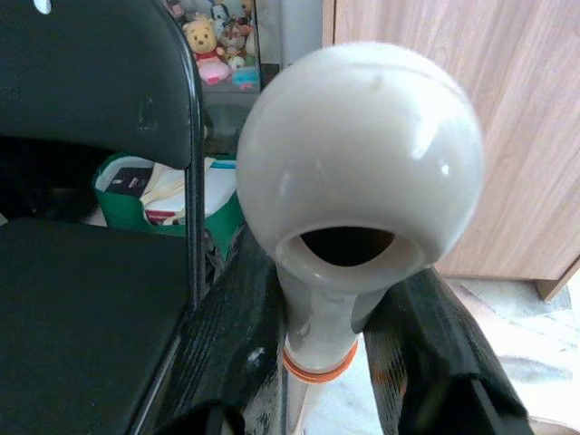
How far away does the white handle knob @ x=358, y=173 sit from the point where this was shot? (in centimeters) Round it. Spell it out. Answer: six centimetres
quick check: the surface at x=124, y=388 or the surface at x=294, y=44 closer to cam? Answer: the surface at x=124, y=388
Camera-wise, the surface at x=518, y=117 or the surface at x=124, y=124, which is closer? Answer: the surface at x=124, y=124
Tell me the distance between the camera and the surface at x=531, y=330. (in centimeters) Round it. Spell it out. Answer: eighty-five centimetres
What's the camera's distance to the surface at x=213, y=71? (in centimeters) Round it. Spell it out. Answer: eighty-three centimetres
